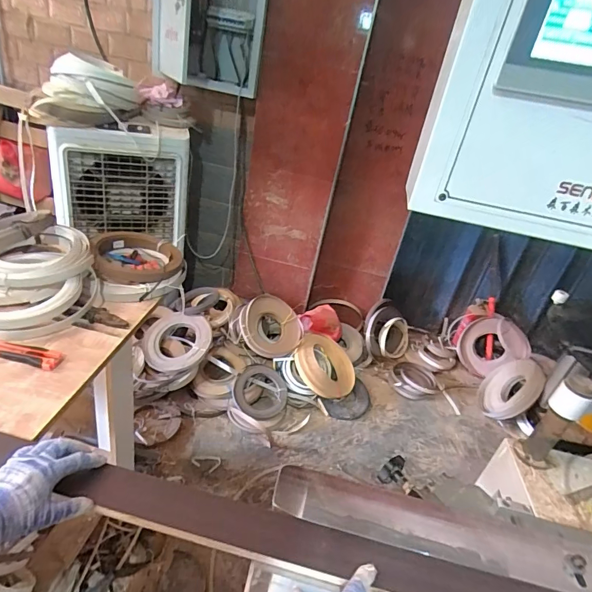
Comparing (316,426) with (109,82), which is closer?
(316,426)

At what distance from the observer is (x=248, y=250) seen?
2048 mm

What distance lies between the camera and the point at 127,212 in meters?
1.80

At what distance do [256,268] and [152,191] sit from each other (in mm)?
623

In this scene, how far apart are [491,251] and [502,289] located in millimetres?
263

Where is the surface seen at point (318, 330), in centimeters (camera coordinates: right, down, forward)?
(10.5, 16.5, 188.4)

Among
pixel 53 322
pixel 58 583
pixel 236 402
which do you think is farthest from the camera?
pixel 236 402

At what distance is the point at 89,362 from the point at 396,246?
1.62m

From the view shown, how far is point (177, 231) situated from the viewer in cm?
189.4

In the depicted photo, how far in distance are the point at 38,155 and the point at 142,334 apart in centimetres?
110.8

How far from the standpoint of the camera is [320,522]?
51.9 centimetres

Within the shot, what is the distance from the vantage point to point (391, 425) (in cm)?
171.4

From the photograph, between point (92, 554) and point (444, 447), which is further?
point (444, 447)

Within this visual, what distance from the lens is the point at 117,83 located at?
1893mm

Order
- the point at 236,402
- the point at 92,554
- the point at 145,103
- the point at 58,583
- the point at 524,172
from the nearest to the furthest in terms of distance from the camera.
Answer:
the point at 524,172 → the point at 58,583 → the point at 92,554 → the point at 236,402 → the point at 145,103

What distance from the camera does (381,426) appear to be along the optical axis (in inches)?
66.71

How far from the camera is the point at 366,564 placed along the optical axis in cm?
47.6

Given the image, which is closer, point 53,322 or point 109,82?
point 53,322

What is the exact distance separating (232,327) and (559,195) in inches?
57.56

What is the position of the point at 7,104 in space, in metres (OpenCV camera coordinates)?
(-1.674, -1.113, 2.188)

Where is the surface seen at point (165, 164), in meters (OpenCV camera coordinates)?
(-0.617, -0.619, 1.800)

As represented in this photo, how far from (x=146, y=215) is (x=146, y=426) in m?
0.94

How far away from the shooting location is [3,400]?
1.999ft
